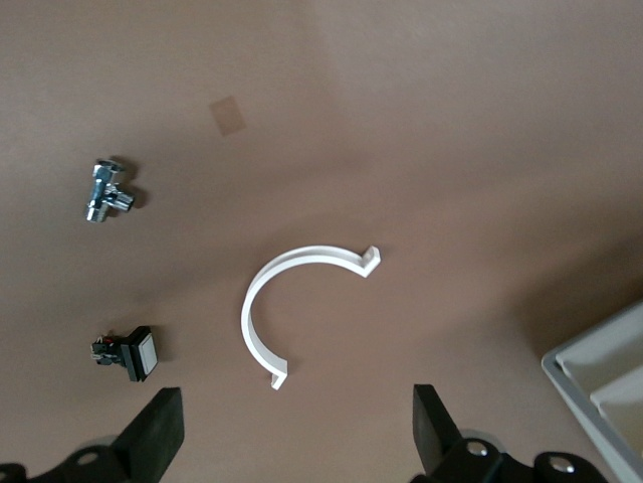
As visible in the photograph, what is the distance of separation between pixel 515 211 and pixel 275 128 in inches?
10.19

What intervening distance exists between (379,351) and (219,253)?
0.218 metres

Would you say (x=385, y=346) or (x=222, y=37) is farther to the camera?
(x=385, y=346)

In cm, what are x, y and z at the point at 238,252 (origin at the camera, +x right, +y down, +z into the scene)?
(-8.8, 0.6, 39.7)

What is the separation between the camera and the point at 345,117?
0.354m

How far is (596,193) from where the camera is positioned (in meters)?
0.403

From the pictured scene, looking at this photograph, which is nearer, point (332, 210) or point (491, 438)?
point (332, 210)

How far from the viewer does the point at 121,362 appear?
40.9 cm

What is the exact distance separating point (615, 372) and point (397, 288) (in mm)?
265

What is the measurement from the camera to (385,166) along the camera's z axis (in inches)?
14.74

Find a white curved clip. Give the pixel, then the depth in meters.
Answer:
(246, 318), 0.409 meters

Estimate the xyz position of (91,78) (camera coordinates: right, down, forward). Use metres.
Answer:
(-0.196, -0.140, 0.325)

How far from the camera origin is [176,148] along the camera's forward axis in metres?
0.353

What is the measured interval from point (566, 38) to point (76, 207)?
474 millimetres

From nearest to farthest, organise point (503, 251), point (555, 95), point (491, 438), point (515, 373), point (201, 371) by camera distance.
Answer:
point (555, 95), point (503, 251), point (201, 371), point (515, 373), point (491, 438)

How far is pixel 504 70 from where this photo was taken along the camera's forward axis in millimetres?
349

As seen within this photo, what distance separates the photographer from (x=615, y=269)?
441 mm

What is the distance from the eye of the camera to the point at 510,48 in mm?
342

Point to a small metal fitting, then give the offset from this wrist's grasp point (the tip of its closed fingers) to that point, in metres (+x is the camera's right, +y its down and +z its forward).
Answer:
(104, 191), offset (-0.188, -0.111, 0.185)
